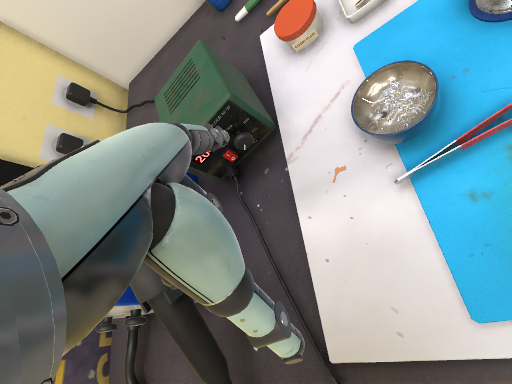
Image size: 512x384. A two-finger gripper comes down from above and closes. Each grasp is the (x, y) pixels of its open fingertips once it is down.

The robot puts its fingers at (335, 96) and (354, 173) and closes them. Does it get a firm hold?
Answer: No

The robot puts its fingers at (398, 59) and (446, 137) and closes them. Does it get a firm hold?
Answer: Yes

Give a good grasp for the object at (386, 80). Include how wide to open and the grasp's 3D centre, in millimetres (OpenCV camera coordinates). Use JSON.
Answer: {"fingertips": [[351, 137], [453, 75]], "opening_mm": 88, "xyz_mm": [123, -71, 241]}

